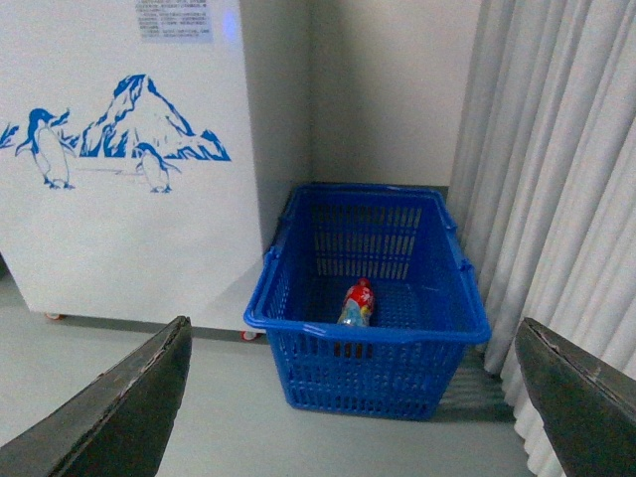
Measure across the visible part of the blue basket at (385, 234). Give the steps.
Real size: about 33.4 cm
Edges: (254, 291), (482, 309)
Apparent size = sqrt((482 - 254)^2 + (309 - 291)^2) = 229 px
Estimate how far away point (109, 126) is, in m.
0.586
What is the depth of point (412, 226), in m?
0.903
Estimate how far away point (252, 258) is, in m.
0.699
